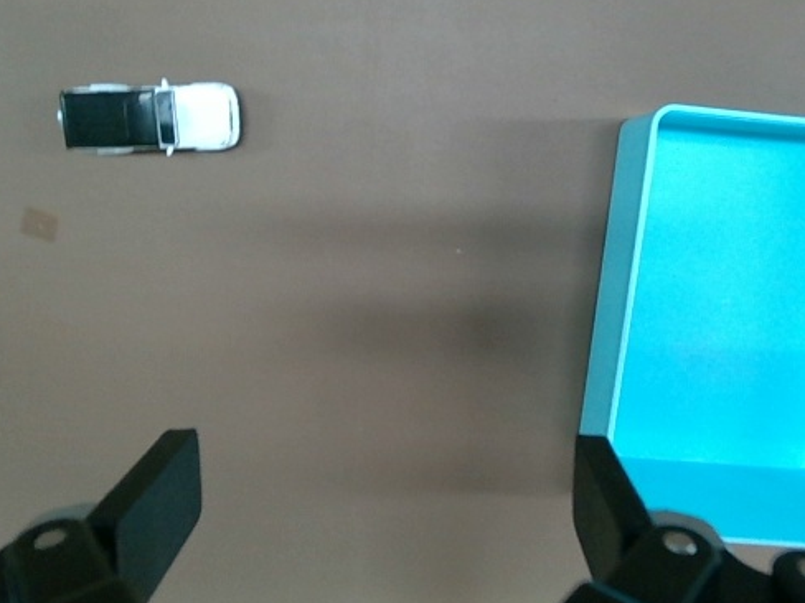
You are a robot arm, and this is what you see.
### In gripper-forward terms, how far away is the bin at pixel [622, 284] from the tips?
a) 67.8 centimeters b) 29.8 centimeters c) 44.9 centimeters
b) 29.8 centimeters

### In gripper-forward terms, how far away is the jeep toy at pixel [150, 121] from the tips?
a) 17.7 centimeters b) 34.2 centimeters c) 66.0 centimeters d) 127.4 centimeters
b) 34.2 centimeters

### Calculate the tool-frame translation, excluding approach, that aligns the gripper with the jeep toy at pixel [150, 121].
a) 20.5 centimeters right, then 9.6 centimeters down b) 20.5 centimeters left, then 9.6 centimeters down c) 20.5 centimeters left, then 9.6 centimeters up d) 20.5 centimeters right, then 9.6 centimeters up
c) 20.5 centimeters left, then 9.6 centimeters up

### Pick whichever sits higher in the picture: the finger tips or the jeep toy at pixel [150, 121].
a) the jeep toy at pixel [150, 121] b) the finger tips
a) the jeep toy at pixel [150, 121]

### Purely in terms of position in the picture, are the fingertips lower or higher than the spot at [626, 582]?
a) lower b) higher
b) higher

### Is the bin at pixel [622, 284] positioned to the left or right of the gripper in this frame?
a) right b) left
a) right

